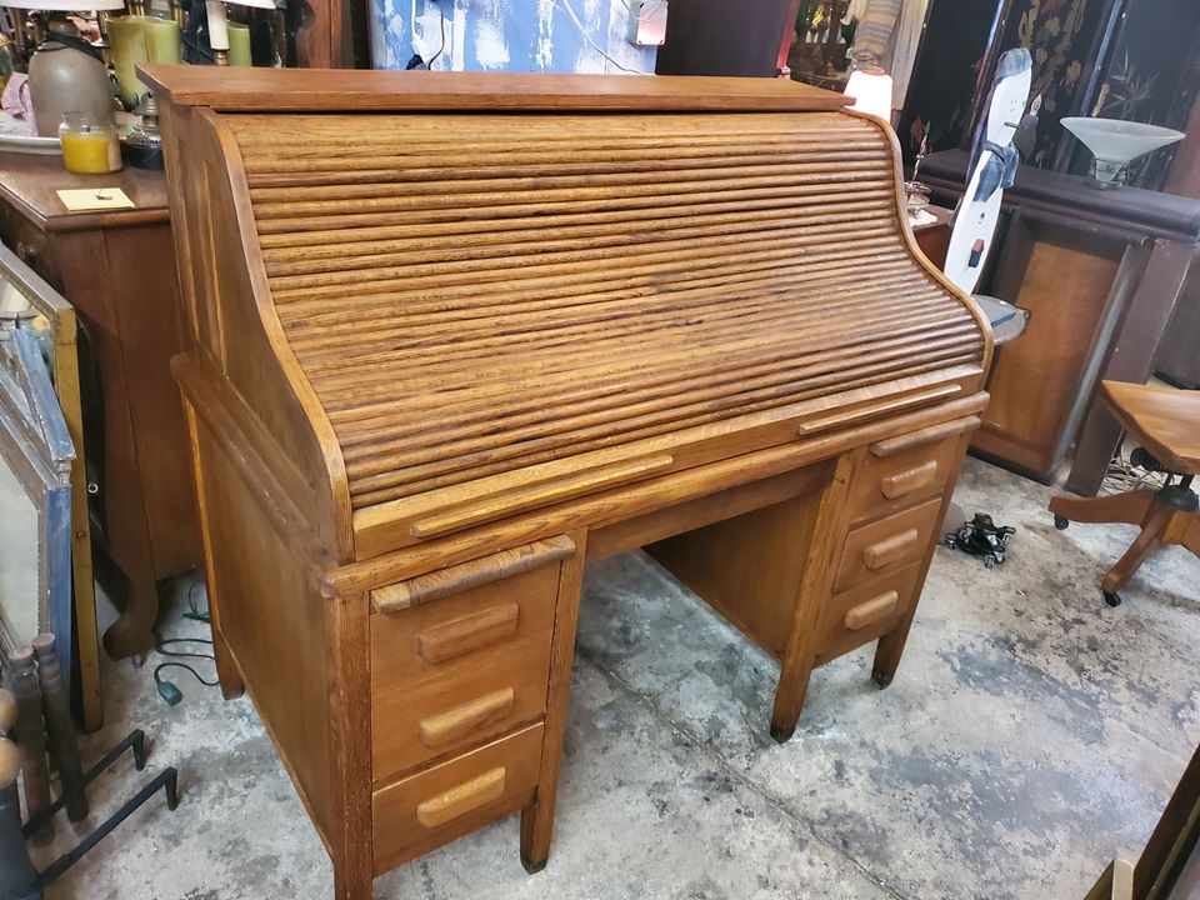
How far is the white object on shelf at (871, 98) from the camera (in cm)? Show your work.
Edges: (875, 68), (875, 116)
Physical size ≈ 12.2 cm
Size in pixels = 116 − 68 = 48 px
Focal length ≈ 940 px
Depth = focal length × physical size / size in pixels = 940 × 12.2 / 48 = 238.9 cm
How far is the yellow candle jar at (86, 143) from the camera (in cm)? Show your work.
Edges: (59, 143), (119, 143)
Physical size ≈ 11.8 cm
Size in pixels = 119 − 59 = 60 px
Depth = focal length × physical size / size in pixels = 940 × 11.8 / 60 = 184.9 cm
